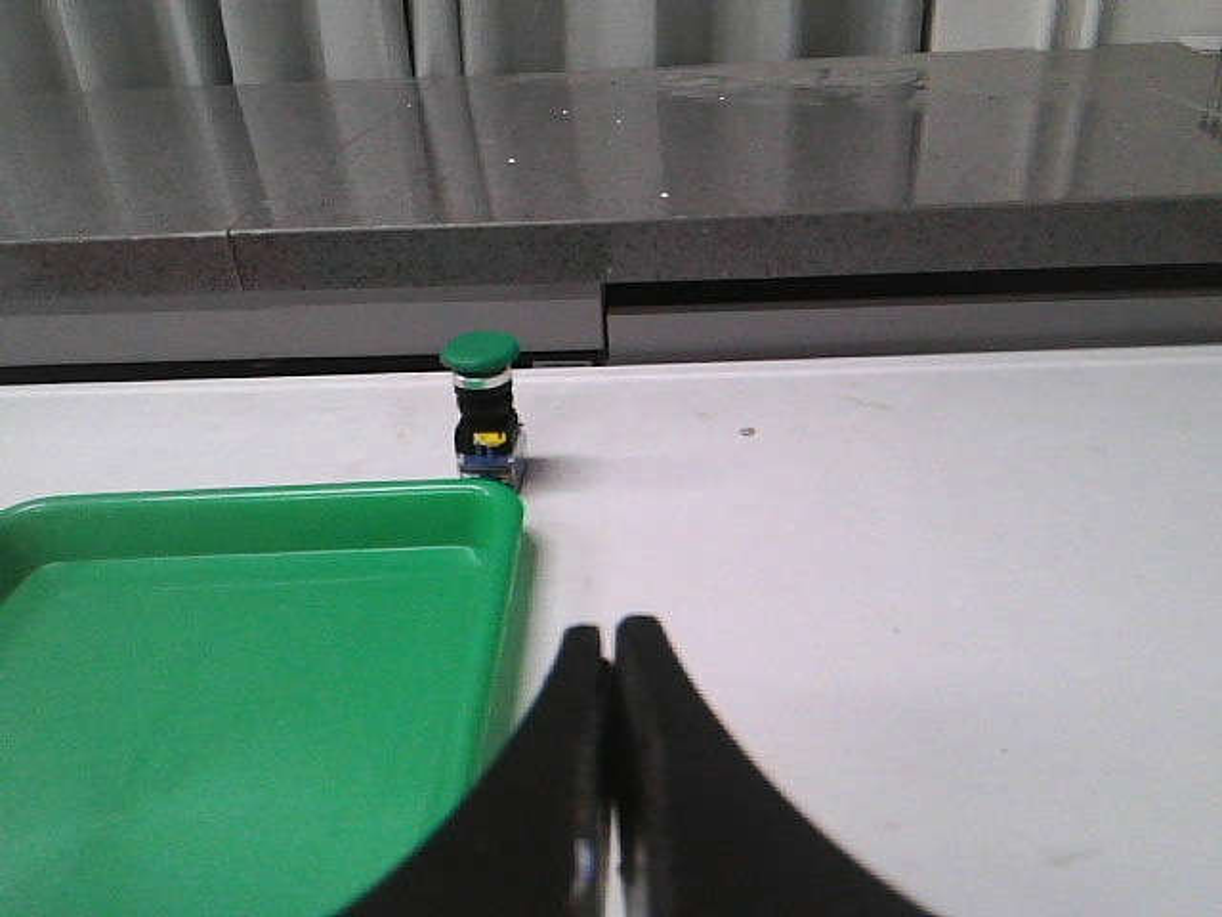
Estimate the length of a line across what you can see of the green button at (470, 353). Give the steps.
Real size ≈ 3.7 cm
Edge pixels: (442, 353), (518, 353)
Size in pixels = 518 - 442 = 76 px
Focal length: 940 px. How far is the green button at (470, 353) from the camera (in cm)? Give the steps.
Depth = focal length * real size / size in pixels = 940 * 3.7 / 76 = 45.8 cm
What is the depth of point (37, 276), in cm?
59.2
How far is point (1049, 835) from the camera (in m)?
0.29
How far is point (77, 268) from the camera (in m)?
0.59
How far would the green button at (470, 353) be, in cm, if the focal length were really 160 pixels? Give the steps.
Depth = focal length * real size / size in pixels = 160 * 3.7 / 76 = 7.8 cm
